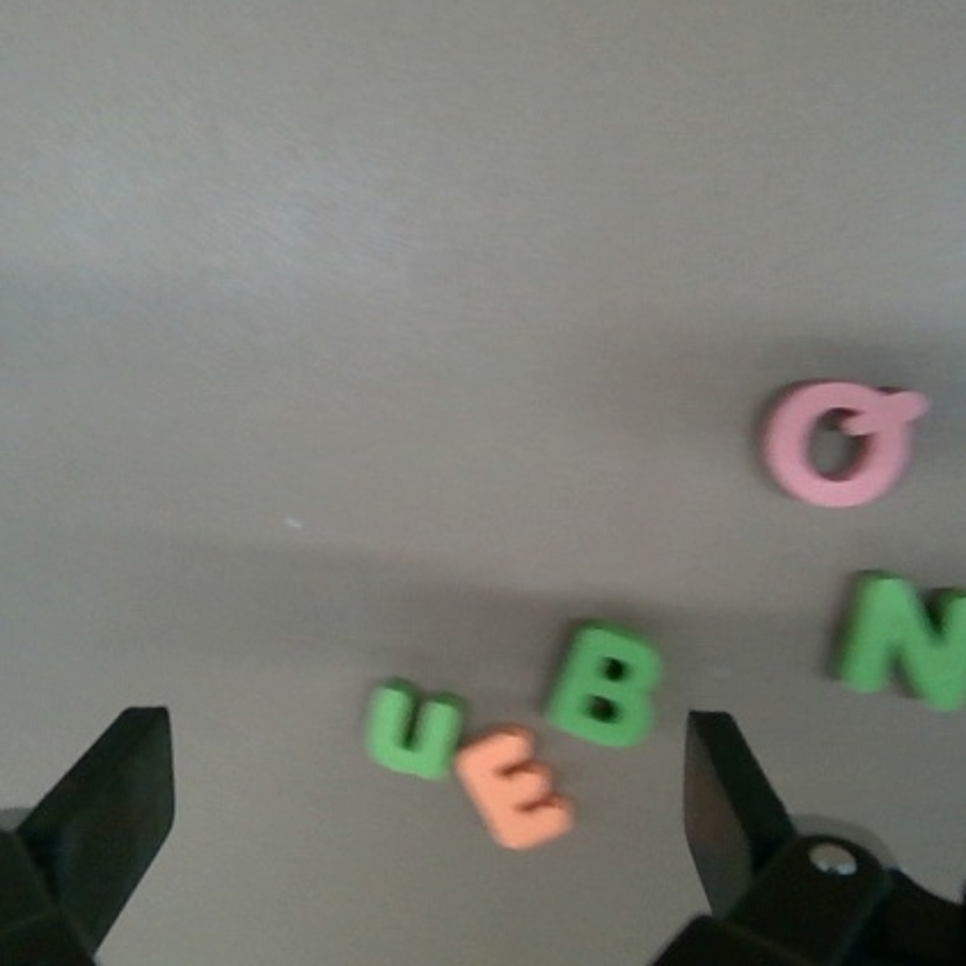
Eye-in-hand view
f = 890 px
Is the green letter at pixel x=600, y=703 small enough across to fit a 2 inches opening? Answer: yes
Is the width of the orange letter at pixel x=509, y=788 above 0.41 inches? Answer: yes
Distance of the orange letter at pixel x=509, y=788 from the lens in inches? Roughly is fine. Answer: approx. 10 inches
